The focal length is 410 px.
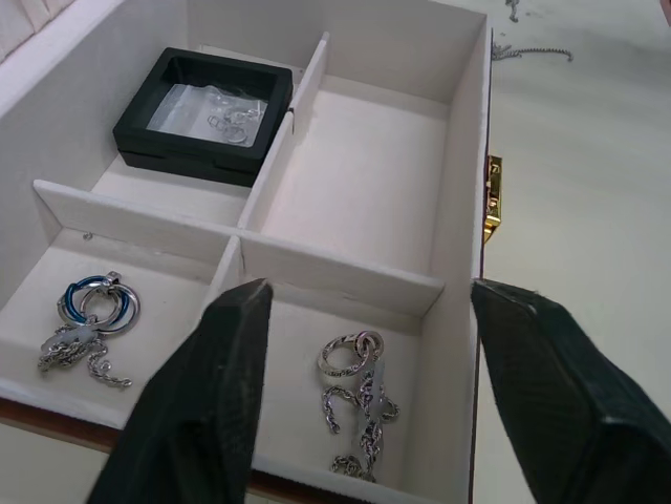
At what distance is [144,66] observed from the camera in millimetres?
194

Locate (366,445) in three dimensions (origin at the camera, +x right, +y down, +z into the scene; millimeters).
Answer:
(11, 65, 138)

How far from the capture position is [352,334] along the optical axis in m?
0.16

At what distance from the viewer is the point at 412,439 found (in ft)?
0.44

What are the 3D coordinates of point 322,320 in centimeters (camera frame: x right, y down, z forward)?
(-0.5, 2.7, 15.9)

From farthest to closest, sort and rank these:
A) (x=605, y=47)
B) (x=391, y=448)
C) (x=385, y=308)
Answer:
(x=605, y=47) → (x=385, y=308) → (x=391, y=448)

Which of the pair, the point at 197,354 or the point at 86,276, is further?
the point at 86,276

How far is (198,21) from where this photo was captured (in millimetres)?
228

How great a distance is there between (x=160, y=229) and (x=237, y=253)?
3.1 cm

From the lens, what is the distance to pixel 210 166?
186 mm

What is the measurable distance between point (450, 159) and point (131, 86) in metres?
0.15

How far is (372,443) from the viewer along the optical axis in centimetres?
13.8

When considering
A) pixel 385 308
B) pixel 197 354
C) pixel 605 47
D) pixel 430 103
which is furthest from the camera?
pixel 605 47

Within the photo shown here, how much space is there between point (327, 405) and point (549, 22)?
0.34 metres

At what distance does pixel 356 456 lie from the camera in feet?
0.45

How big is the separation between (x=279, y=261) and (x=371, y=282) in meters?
0.04

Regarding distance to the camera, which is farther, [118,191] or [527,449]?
[118,191]

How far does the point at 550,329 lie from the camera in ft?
0.23

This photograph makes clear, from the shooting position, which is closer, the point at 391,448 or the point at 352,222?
the point at 391,448

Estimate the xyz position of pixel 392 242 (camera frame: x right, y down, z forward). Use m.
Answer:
(0.026, -0.004, 0.184)

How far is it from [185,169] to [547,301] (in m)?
0.16

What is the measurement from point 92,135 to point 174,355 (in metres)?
0.14

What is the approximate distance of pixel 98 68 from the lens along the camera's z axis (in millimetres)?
166
